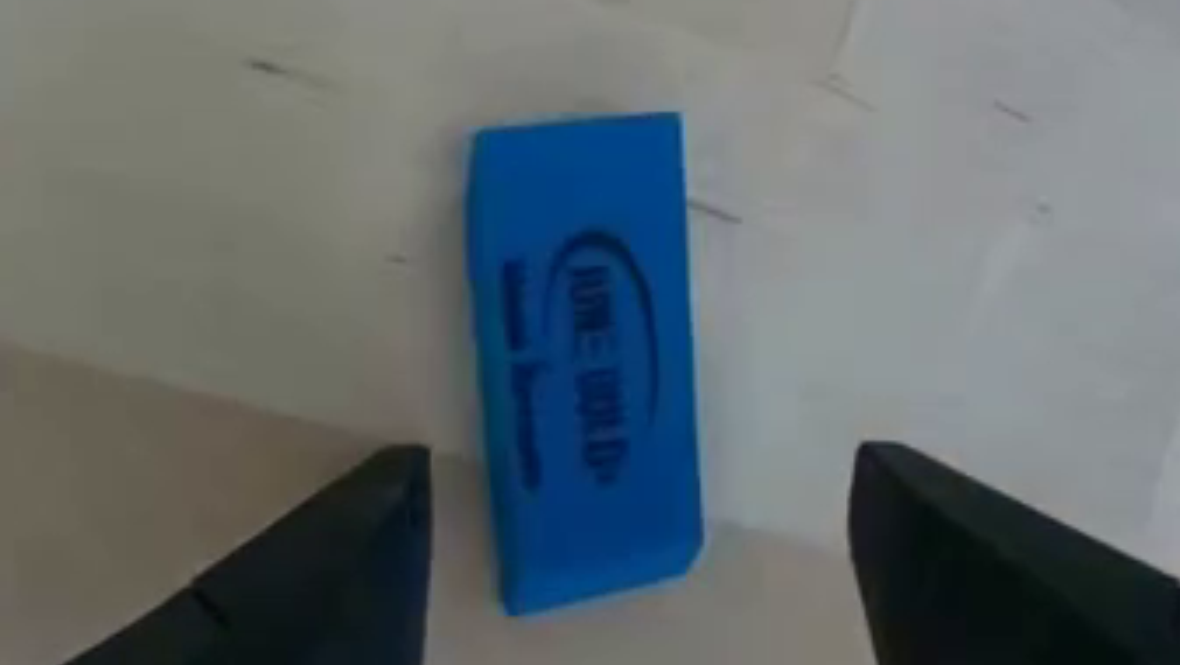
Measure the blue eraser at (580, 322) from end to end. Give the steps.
True size ~ 4.6 cm
Opposite edges: (570, 123), (595, 591)
Apparent size = sqrt((595 - 570)**2 + (591 - 123)**2) = 469 px
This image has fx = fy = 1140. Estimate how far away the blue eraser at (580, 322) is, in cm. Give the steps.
Depth = focal length * true size / apparent size = 1140 * 4.6 / 469 = 11.2 cm
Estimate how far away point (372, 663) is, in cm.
8.2
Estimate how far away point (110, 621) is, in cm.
10.3
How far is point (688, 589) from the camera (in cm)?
12.4
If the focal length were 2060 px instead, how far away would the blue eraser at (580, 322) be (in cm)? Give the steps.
Depth = focal length * true size / apparent size = 2060 * 4.6 / 469 = 20.2 cm
